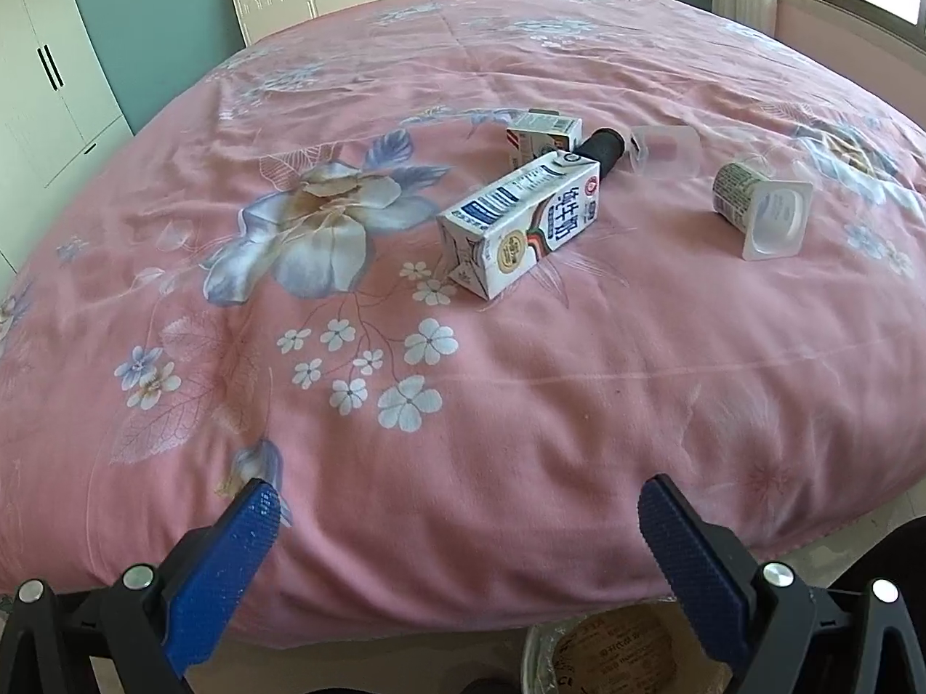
1. What's the minimum gripper opening that fits around the small box at (514,222)?
[A] 0.11 m
[B] 0.03 m
[C] 0.05 m
[D] 0.01 m
[C] 0.05 m
2. which is deeper the pink floral bedspread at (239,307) or the small box at (514,222)
[A] the small box
[B] the pink floral bedspread
[B] the pink floral bedspread
3. How distant is the pink floral bedspread at (239,307) from the small box at (514,222)?
[A] 1.18 m
[B] 0.21 m
[C] 0.67 m
[D] 0.38 m
[B] 0.21 m
